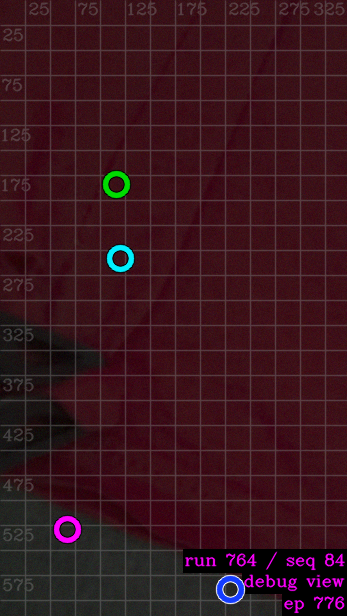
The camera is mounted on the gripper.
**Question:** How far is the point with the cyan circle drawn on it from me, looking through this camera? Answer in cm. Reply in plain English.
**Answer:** Roughly 10.6 centimeters from the viewpoint.

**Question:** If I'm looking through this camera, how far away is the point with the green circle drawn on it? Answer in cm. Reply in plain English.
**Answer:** Estimated at 10.9 centimeters.

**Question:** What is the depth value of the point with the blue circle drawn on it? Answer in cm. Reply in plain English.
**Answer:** It's 10.3 centimeters away.

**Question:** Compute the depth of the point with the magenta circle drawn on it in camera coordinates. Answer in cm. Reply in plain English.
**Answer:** Its depth is about 9.5 centimeters.

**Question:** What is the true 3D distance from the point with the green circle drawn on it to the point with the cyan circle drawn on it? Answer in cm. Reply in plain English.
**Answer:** About 1.5 centimeters, straight-line.

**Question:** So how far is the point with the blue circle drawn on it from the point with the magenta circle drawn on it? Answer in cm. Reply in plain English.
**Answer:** They're about 3.4 centimeters apart.

